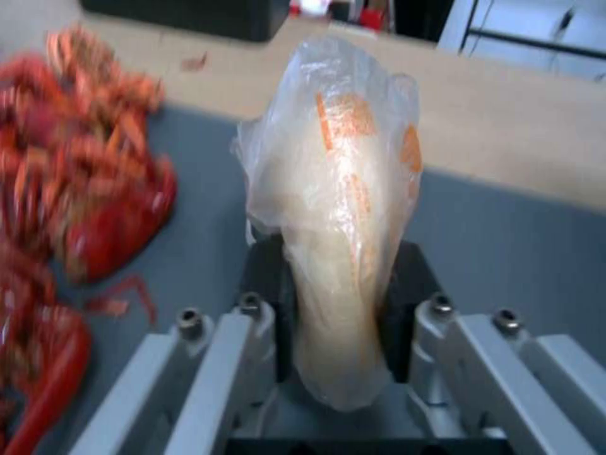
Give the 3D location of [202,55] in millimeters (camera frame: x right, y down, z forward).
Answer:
(-96, -121, 289)

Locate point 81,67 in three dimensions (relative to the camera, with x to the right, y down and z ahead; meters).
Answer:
(-0.142, -0.076, 0.193)

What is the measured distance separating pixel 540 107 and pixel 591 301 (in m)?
0.18

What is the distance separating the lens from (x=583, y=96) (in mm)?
290

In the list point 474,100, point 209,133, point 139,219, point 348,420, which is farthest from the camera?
point 474,100

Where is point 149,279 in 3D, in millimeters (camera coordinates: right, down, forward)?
(-71, 18, 140)

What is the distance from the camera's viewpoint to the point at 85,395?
0.367 ft

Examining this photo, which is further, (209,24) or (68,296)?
(209,24)

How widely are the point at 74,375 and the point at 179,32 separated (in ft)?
0.95

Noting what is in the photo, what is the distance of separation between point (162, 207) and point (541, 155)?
0.845 ft

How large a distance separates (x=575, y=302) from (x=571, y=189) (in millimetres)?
84

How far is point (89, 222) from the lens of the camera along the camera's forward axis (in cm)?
13.4

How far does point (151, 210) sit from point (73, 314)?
0.162 ft

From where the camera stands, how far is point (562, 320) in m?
0.14

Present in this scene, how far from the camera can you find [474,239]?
16.7 cm

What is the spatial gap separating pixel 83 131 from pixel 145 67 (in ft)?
0.41

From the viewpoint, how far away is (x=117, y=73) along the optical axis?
0.696ft

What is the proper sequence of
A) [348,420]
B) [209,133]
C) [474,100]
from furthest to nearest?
1. [474,100]
2. [209,133]
3. [348,420]

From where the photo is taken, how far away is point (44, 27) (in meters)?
0.30

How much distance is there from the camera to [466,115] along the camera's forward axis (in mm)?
251

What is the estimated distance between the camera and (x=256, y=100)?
0.808 ft

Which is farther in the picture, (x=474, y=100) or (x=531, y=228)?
(x=474, y=100)
